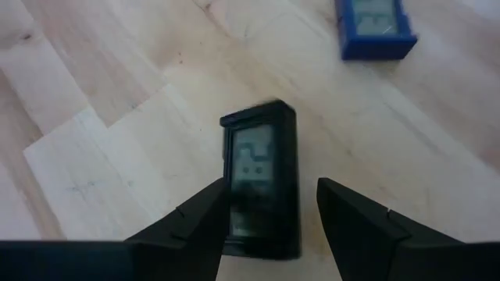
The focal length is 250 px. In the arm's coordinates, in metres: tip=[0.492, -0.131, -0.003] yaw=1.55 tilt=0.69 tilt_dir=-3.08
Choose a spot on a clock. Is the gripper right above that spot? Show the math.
Clock: pixel (377, 38)
Spot straight below the gripper: (275, 187)
Offset right in the image ≈ 0.053 m
Offset up in the image ≈ 0.073 m
Image right, in the arm's axes = (cos(yaw), sin(yaw)) = (cos(1.55), sin(1.55)) = (0.021, 1.000)
Image up, in the arm's axes = (-sin(yaw), cos(yaw)) = (-1.000, 0.021)
Move = offset right * image right + offset up * image up = 0.053 * (0.021, 1.000) + 0.073 * (-1.000, 0.021) = (-0.072, 0.055) m
New position = tip + move = (0.492, -0.131) + (-0.072, 0.055) = (0.420, -0.076) m
Length of the move = sqrt((-0.072)^2 + 0.055^2) = 0.091 m
Lined up (within 0.02 m)? 0.091 >= 0.02, so no
